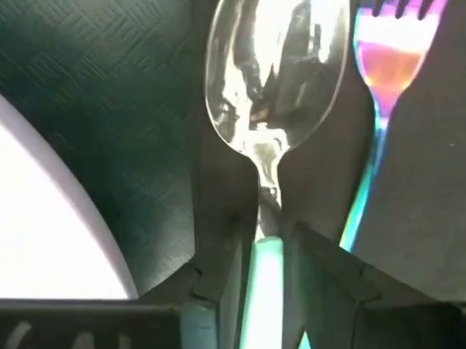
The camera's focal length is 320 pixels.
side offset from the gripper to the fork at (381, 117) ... right: 1.5 in
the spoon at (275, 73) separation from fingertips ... 2.0 in
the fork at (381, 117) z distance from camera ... 4.1 in
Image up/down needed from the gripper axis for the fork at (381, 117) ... up
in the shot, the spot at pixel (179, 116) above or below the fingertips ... above
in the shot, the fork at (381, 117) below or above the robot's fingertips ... above
